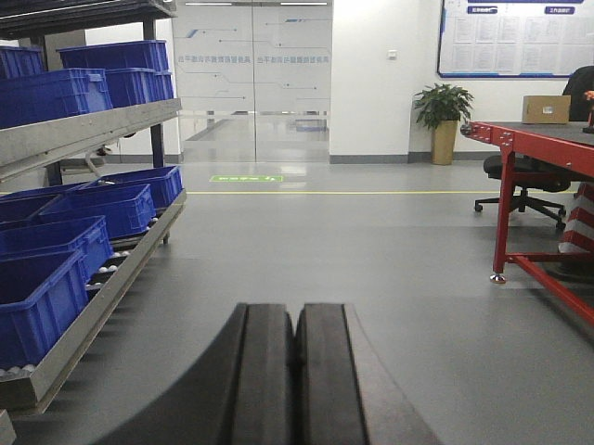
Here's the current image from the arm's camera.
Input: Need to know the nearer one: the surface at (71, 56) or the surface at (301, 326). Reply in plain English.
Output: Depth-wise, of the surface at (71, 56) and the surface at (301, 326), the nearer is the surface at (301, 326).
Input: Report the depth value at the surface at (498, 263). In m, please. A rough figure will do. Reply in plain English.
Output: From the lens, the surface at (498, 263) is about 2.3 m away.
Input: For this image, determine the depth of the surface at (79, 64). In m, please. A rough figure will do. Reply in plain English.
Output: The distance between the camera and the surface at (79, 64) comes out to 2.3 m.
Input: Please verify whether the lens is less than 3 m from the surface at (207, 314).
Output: Yep.
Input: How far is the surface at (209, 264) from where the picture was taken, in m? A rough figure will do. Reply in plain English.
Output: The surface at (209, 264) appears at a camera distance of 2.5 m.
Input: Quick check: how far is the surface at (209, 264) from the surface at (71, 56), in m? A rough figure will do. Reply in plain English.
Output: The real-world distance between the surface at (209, 264) and the surface at (71, 56) is approximately 1.3 m.
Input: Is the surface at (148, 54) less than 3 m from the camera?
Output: Yep.
